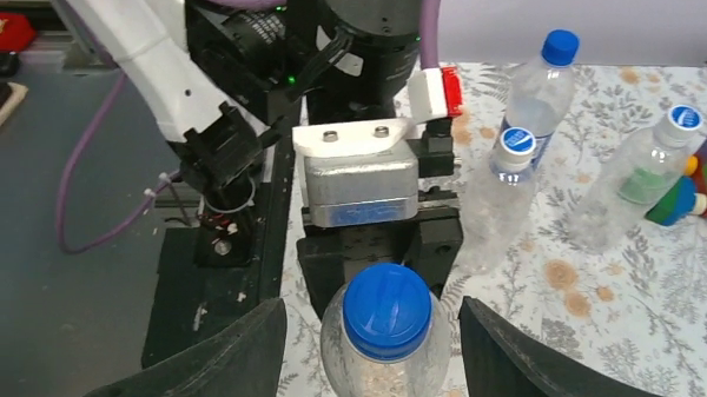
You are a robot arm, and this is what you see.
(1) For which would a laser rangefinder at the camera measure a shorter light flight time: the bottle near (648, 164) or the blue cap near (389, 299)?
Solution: the blue cap
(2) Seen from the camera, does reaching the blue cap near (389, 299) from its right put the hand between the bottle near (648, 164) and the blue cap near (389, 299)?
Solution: yes
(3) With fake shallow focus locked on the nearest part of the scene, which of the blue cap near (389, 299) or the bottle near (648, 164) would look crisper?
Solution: the blue cap
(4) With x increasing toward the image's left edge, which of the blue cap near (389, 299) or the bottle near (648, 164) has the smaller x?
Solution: the bottle
